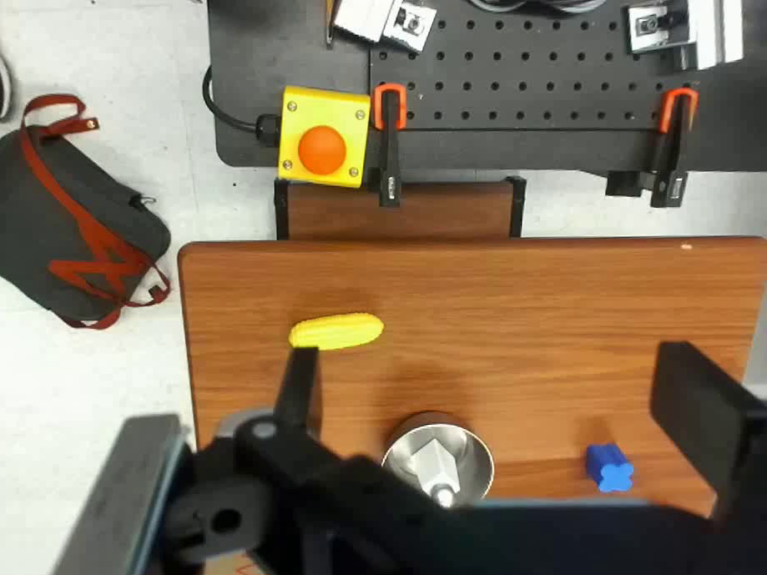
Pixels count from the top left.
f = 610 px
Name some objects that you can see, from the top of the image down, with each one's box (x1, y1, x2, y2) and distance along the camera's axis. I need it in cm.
- silver metal bracket: [627, 0, 744, 70], 53.6 cm
- black orange clamp: [372, 83, 407, 208], 54.3 cm
- black orange clamp: [650, 88, 699, 208], 58.4 cm
- yellow emergency stop button: [298, 125, 346, 175], 51.7 cm
- metal bowl: [381, 411, 494, 507], 66.2 cm
- blue block: [585, 444, 633, 493], 66.9 cm

